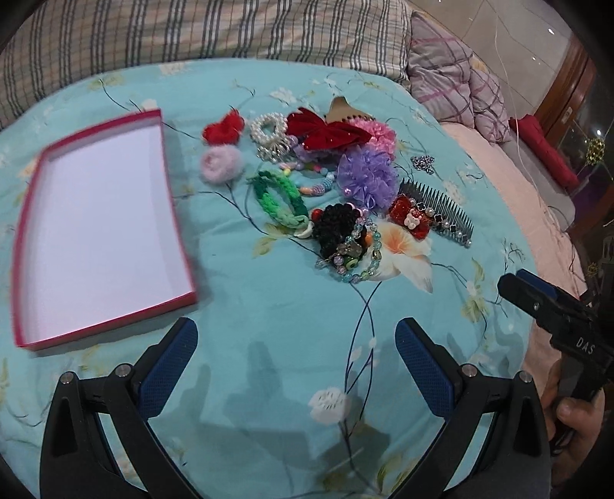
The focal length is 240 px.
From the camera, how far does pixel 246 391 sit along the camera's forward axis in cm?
14.3

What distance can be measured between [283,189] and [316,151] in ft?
0.208

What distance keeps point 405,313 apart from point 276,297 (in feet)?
0.366

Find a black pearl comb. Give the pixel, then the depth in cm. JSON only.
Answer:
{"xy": [437, 209], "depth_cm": 26.0}

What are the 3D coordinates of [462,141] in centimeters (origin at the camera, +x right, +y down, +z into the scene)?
(53.2, -34.9, 55.3)

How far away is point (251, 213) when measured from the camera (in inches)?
9.05

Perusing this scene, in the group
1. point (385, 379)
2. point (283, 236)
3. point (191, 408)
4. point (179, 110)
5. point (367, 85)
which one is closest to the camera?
point (191, 408)

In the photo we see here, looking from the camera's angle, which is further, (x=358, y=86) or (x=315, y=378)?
(x=358, y=86)

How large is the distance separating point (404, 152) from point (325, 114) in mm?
143

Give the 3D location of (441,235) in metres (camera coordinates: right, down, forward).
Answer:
(0.184, -0.020, 0.258)

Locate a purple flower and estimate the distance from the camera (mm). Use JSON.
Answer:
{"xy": [366, 177], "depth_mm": 230}

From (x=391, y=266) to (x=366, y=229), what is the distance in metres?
0.043

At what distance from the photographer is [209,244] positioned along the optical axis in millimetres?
208

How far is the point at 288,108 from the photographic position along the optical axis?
316 mm

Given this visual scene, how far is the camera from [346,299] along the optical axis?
0.187m

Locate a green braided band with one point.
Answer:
(278,201)

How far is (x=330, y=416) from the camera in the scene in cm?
13.8

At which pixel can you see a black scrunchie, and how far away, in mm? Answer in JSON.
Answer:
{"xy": [342, 240], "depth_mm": 197}

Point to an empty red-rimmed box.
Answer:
[169,215]

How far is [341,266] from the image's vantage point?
0.194 metres

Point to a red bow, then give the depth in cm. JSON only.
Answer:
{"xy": [326, 131], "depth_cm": 26.0}

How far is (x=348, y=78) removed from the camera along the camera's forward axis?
0.422 meters
